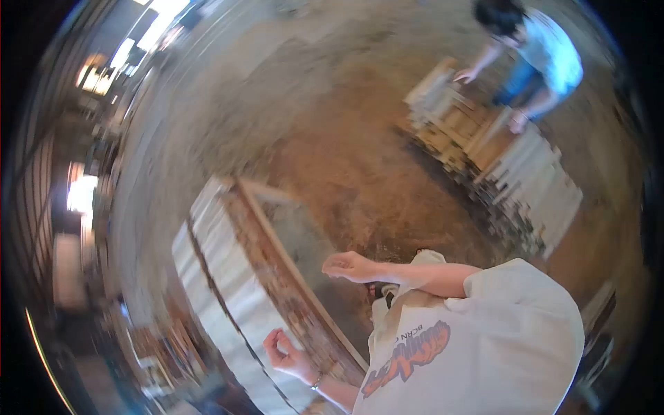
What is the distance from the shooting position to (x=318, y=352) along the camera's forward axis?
0.657m

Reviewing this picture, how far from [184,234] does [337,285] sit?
1053mm

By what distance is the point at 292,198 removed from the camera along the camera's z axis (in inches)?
66.80

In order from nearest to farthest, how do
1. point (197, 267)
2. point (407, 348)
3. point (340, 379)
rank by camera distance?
point (407, 348)
point (340, 379)
point (197, 267)

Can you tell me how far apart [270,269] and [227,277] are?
190 millimetres

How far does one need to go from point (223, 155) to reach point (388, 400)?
2.380 metres

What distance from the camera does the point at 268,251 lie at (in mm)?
823

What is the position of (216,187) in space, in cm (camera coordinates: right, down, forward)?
(-49.3, -12.7, 81.1)

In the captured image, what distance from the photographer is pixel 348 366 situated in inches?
26.08

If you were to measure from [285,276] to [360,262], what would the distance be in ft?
1.385

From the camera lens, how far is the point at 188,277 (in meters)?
0.863

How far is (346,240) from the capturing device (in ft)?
4.803

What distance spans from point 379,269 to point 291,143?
161.1 centimetres

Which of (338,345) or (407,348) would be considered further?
(338,345)

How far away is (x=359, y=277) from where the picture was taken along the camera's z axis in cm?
46.7

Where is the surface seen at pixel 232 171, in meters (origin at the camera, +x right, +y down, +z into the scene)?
(-1.010, -0.466, 1.972)

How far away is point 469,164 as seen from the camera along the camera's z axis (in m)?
0.896

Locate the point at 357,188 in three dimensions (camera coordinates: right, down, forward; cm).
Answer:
(18.0, -20.4, 149.3)

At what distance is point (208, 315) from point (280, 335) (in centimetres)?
65.0

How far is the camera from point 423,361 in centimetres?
21.3

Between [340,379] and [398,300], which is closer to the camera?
[398,300]

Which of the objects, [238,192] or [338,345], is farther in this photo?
[238,192]

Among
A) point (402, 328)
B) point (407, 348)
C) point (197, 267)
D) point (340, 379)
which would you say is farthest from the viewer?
point (197, 267)
